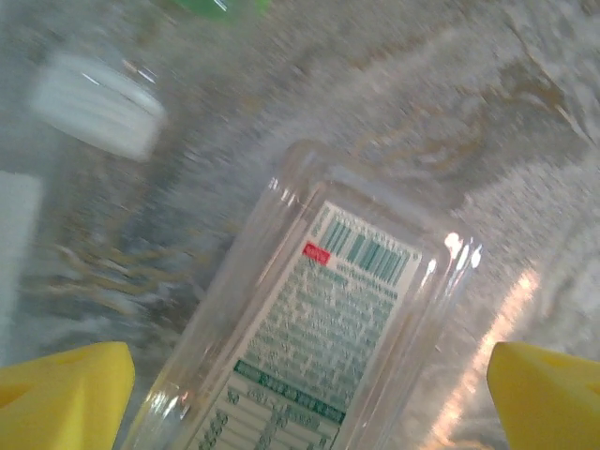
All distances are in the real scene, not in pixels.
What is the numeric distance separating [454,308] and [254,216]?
0.087m

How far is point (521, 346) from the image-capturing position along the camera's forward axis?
84mm

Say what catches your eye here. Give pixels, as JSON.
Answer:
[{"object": "clear labelled bottle", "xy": [342, 328]}]

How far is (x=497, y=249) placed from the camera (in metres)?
0.150

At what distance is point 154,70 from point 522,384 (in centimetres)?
15.4

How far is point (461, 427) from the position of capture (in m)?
0.142

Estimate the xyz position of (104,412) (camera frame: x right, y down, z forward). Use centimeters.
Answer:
(-4.5, 4.2, 8.1)

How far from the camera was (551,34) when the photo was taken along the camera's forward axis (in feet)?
0.525

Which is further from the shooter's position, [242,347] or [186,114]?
[186,114]

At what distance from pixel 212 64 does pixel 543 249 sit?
0.505 feet

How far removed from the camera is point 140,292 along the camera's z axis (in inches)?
5.24

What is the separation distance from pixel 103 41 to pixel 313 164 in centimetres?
9.3

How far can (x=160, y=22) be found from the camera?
0.141 metres

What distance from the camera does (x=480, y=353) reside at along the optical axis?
0.146 metres

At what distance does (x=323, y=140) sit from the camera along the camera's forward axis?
145 millimetres

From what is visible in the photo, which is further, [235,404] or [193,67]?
[193,67]

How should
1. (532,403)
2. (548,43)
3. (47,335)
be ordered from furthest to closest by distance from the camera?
1. (548,43)
2. (47,335)
3. (532,403)

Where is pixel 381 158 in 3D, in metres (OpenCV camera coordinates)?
(0.031, -0.027, 0.147)
